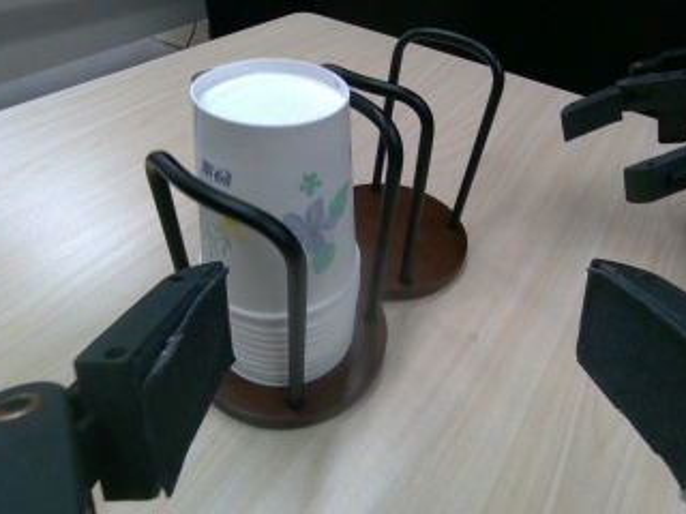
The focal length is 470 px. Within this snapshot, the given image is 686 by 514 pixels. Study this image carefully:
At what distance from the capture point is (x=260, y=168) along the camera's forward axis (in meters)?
0.15

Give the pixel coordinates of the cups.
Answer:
[279,215]

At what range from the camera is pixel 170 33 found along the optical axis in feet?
5.05

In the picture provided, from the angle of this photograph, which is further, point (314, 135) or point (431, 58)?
point (431, 58)

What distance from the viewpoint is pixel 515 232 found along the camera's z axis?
33.6 centimetres

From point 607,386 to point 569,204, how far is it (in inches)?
12.39

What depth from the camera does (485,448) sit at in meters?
0.22

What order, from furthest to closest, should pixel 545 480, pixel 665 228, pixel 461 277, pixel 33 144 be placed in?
pixel 33 144, pixel 665 228, pixel 461 277, pixel 545 480

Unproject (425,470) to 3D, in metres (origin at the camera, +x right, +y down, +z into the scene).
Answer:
(0.038, 0.098, 0.212)

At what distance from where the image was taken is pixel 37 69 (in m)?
1.32

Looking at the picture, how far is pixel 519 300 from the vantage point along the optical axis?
0.29 meters

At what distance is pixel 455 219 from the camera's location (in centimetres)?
31.3

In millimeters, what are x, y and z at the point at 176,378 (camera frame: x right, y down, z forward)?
(-26, 19, 73)

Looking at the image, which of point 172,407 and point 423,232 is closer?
point 172,407

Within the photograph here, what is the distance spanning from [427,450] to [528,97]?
0.42m

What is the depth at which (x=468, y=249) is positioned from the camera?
0.32 metres

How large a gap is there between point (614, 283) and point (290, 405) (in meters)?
0.17

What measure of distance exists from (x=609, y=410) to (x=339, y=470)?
14.4 centimetres
